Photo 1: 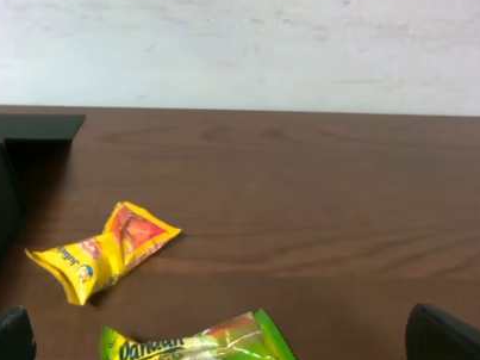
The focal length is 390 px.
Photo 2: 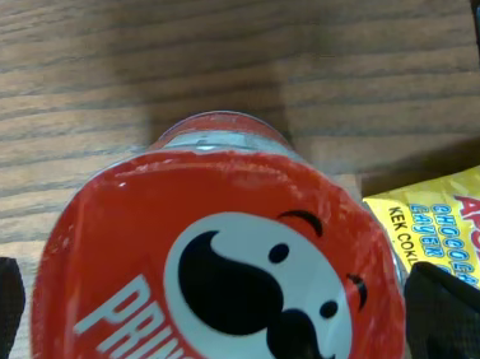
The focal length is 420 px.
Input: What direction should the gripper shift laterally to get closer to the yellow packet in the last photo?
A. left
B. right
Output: B
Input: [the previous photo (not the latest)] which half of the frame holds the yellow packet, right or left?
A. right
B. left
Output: B
